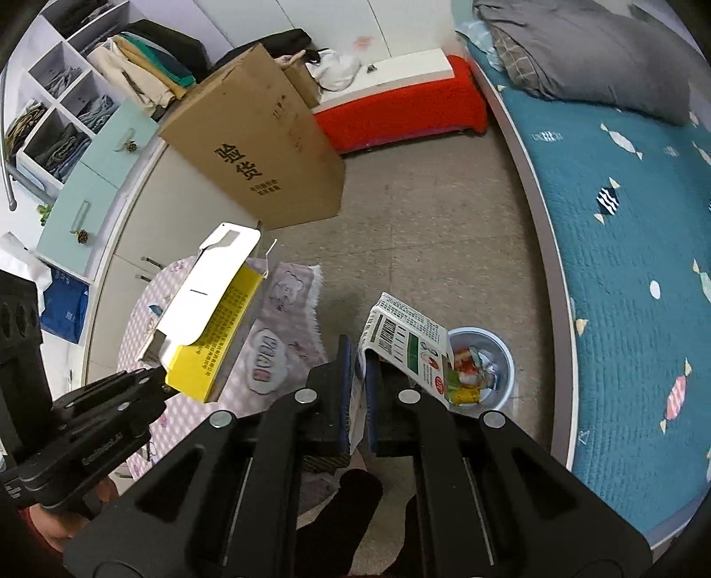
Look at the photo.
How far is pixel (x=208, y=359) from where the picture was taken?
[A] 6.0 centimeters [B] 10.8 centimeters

B

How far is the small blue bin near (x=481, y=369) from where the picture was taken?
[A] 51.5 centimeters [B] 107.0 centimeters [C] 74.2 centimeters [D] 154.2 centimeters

C

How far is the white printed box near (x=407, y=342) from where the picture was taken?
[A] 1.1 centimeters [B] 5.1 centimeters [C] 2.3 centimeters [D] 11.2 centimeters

D

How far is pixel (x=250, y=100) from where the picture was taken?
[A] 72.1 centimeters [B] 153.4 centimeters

A

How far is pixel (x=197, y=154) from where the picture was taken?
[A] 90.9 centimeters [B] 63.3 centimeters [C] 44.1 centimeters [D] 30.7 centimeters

A

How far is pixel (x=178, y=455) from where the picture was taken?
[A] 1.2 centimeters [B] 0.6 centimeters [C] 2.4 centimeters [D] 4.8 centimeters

D

